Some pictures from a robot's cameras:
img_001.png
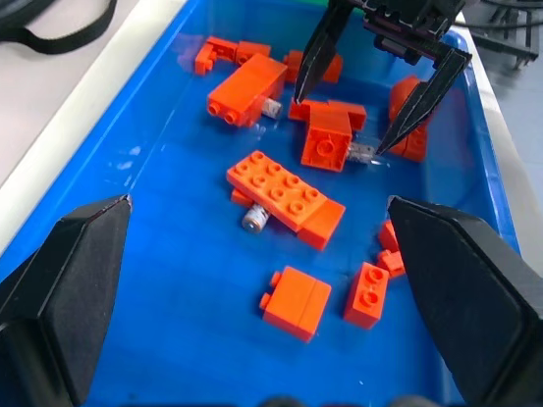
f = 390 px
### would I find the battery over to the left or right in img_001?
right

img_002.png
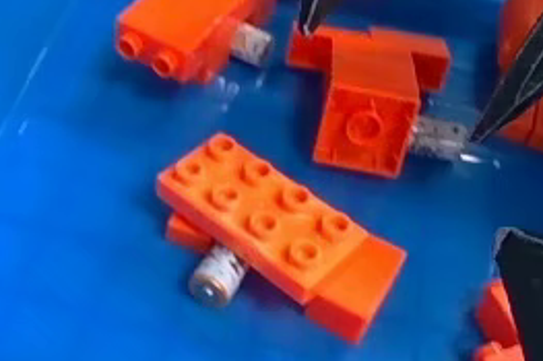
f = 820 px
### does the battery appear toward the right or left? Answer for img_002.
right

